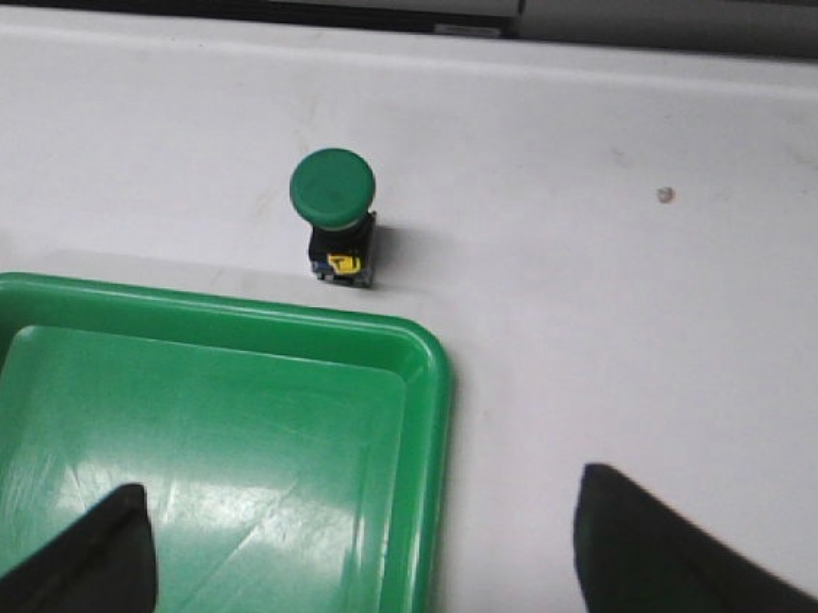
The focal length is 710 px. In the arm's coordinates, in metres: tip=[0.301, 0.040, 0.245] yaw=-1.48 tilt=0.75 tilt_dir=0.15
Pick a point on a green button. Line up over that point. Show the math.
Green button: pixel (334, 181)
Spot straight below the gripper: (401, 589)
Error right in the image ≈ -0.022 m
Error up in the image ≈ 0.168 m
Image right, in the arm's axes = (cos(yaw), sin(yaw)) = (cos(-1.48), sin(-1.48)) = (0.091, -0.996)
Image up, in the arm's axes = (-sin(yaw), cos(yaw)) = (0.996, 0.091)
Move = error right × image right + error up × image up = -0.022 × (0.091, -0.996) + 0.168 × (0.996, 0.091) = (0.165, 0.037) m
Target = tip + move = (0.301, 0.040) + (0.165, 0.037) = (0.466, 0.077) m
Length of the move = √(0.165² + 0.037²) = 0.169 m
Lined up before moving (within 0.02 m)? 0.169 ≥ 0.02, so no
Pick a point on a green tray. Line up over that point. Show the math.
Green tray: pixel (278, 430)
Spot straight below the gripper: (401, 589)
Error right in the image ≈ -0.059 m
Error up in the image ≈ 0.077 m
Image right, in the arm's axes = (cos(yaw), sin(yaw)) = (cos(-1.48), sin(-1.48)) = (0.091, -0.996)
Image up, in the arm's axes = (-sin(yaw), cos(yaw)) = (0.996, 0.091)
Move = error right × image right + error up × image up = -0.059 × (0.091, -0.996) + 0.077 × (0.996, 0.091) = (0.071, 0.066) m
Target = tip + move = (0.301, 0.040) + (0.071, 0.066) = (0.372, 0.106) m
Length of the move = √(0.071² + 0.066²) = 0.097 m
Lined up before moving (within 0.02 m)? 0.097 ≥ 0.02, so no
